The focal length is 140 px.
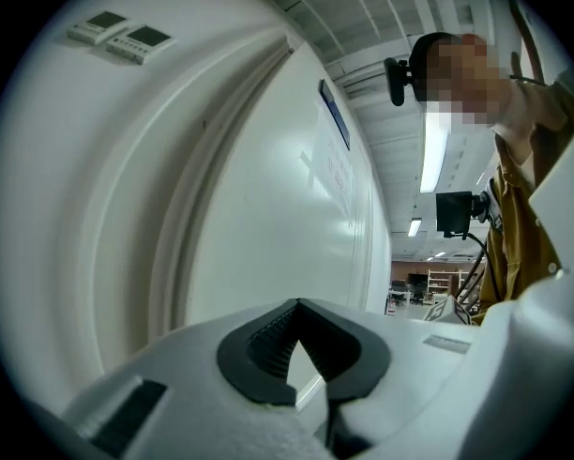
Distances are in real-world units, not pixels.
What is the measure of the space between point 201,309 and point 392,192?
2.729 meters

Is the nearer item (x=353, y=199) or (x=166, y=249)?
(x=166, y=249)

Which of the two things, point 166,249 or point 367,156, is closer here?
point 166,249

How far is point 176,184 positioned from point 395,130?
1.778 meters

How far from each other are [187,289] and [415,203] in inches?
123.21

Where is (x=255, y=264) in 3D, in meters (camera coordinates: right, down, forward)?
(-0.041, 0.044, 0.177)

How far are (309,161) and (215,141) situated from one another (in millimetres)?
195

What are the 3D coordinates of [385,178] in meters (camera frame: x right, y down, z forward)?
(1.442, -0.759, 1.754)

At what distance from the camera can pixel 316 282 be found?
11.97 inches

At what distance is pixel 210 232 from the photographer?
5.31 inches

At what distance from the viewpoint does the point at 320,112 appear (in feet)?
1.108

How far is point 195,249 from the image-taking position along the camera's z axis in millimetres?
123

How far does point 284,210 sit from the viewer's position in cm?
22.2

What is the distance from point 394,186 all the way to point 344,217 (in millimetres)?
2110

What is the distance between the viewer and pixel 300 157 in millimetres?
258

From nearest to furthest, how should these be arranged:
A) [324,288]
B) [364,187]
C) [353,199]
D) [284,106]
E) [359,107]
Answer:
1. [284,106]
2. [324,288]
3. [353,199]
4. [364,187]
5. [359,107]

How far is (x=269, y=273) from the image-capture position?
0.195 meters

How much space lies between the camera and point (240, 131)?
158 mm

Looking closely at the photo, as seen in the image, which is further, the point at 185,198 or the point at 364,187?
the point at 364,187

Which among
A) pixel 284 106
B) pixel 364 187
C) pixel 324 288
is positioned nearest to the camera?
pixel 284 106

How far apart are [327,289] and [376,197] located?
1.272m

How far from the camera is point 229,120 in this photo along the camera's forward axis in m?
0.161

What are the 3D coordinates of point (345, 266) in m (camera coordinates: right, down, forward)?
(0.211, 0.130, 0.478)
